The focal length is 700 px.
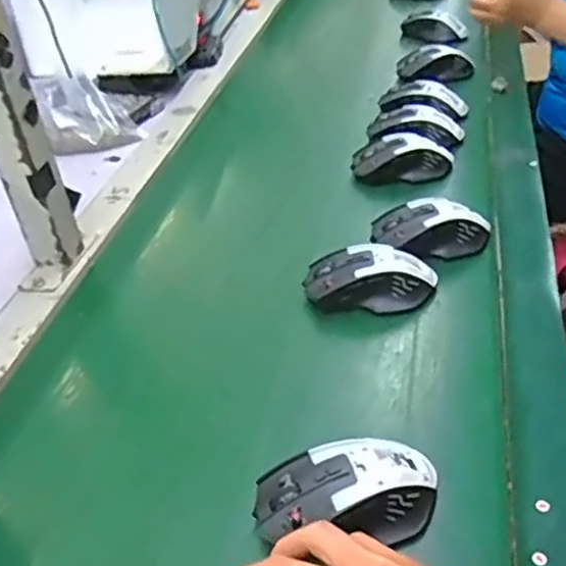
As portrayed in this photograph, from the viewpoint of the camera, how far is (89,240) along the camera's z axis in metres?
0.757

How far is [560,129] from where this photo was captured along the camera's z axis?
113.4 centimetres

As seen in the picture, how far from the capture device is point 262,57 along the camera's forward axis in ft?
4.757

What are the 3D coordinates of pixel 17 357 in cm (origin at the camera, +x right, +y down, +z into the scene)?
(-22.7, 6.4, 61.4)

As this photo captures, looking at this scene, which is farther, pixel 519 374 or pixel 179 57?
pixel 179 57

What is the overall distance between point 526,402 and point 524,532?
4.46 inches

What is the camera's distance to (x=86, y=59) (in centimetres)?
113.0

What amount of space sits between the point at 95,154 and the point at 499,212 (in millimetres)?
514

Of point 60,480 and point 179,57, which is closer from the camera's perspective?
point 60,480

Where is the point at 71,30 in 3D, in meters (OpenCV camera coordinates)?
(-0.333, -0.402, 1.139)

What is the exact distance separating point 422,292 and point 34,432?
348mm

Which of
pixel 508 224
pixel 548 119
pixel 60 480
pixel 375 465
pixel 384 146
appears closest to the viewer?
pixel 375 465

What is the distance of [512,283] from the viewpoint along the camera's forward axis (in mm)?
615

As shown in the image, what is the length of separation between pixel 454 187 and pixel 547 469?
43.3 cm

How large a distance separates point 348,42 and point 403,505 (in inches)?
60.05

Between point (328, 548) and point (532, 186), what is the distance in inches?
19.94

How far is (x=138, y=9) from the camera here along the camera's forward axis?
1.147 m

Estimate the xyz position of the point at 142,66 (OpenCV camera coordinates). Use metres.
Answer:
(-0.223, -0.345, 1.137)

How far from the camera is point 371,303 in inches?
23.89

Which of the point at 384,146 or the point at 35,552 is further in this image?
the point at 384,146

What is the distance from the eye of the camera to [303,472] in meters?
0.438

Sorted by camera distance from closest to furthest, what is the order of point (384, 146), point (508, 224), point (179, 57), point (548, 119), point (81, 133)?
point (508, 224), point (384, 146), point (81, 133), point (179, 57), point (548, 119)

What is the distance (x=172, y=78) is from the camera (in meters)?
1.067
